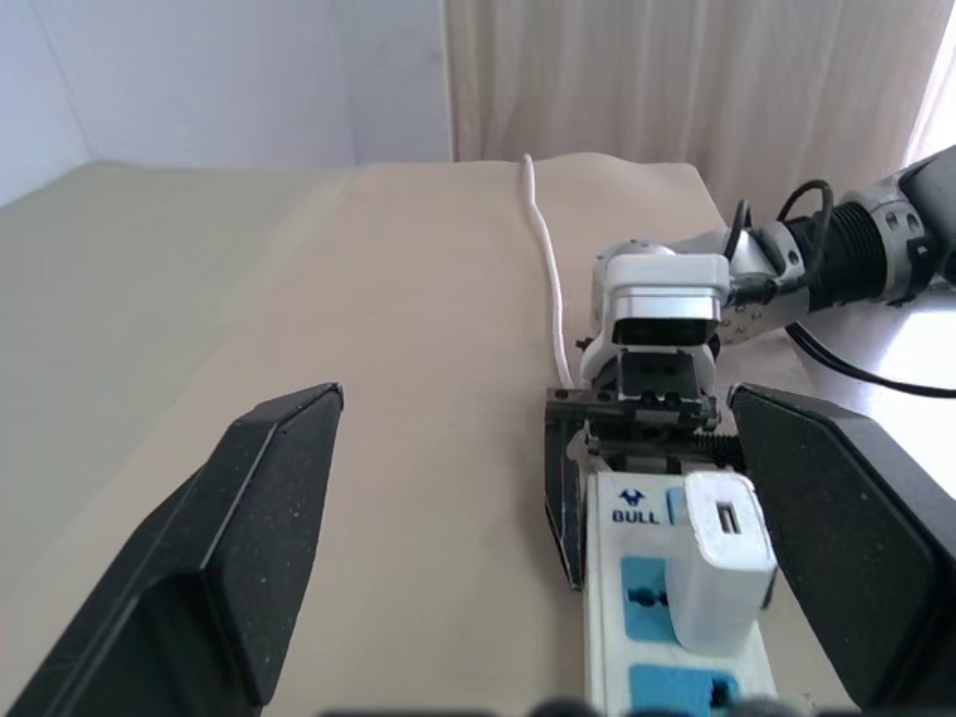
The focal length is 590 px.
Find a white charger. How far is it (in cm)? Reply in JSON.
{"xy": [722, 563], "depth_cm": 16.6}
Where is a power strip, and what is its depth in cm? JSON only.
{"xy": [638, 668], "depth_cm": 18.7}
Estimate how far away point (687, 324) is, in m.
0.236
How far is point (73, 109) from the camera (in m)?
0.733
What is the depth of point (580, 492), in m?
0.260
